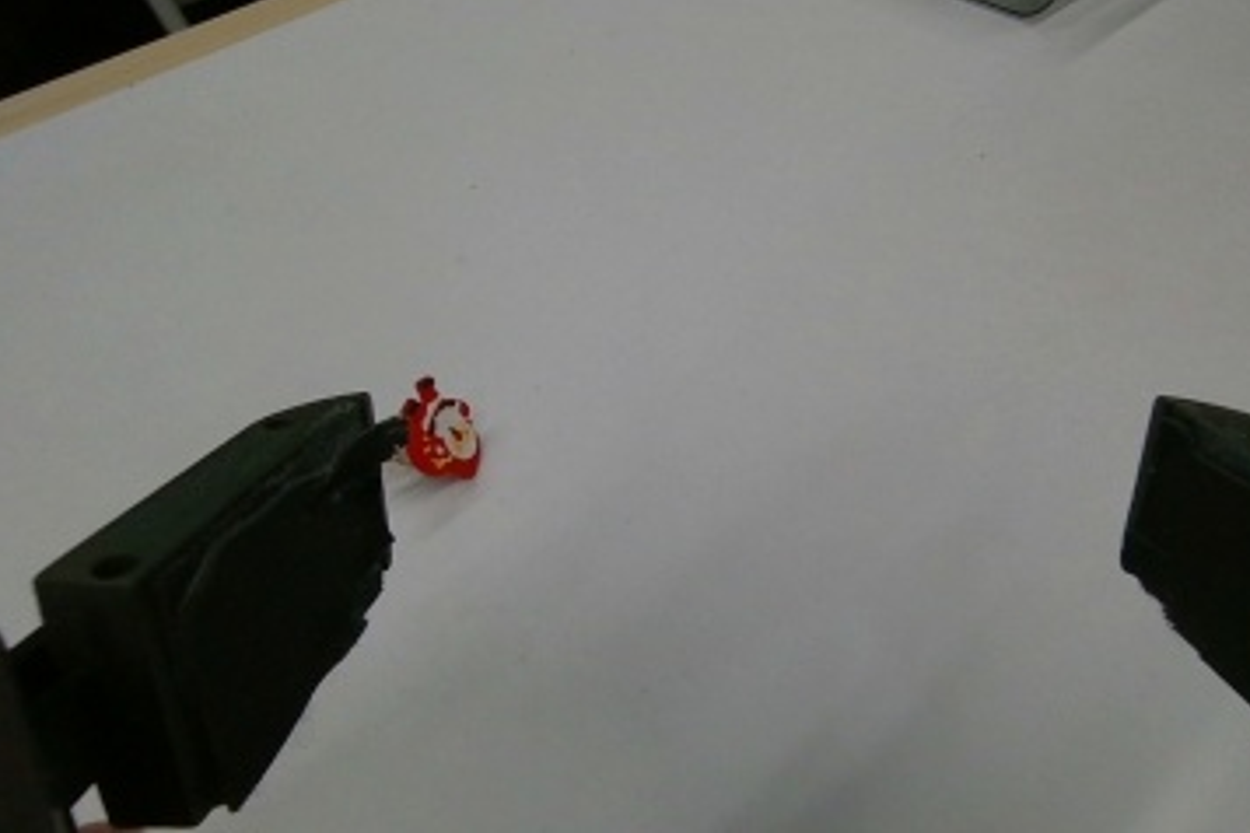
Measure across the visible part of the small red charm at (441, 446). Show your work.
Real size ≈ 2.0 cm
Endpoints: (441, 397), (441, 474)
Apparent size = 474 - 397 = 77 px
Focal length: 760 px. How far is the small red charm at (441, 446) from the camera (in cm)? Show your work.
Depth = focal length * real size / apparent size = 760 * 2.0 / 77 = 19.7 cm
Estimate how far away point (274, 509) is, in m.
0.070
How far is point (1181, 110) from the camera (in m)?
0.267
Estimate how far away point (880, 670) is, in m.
0.160
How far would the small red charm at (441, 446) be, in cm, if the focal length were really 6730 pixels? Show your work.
Depth = focal length * real size / apparent size = 6730 * 2.0 / 77 = 174.8 cm
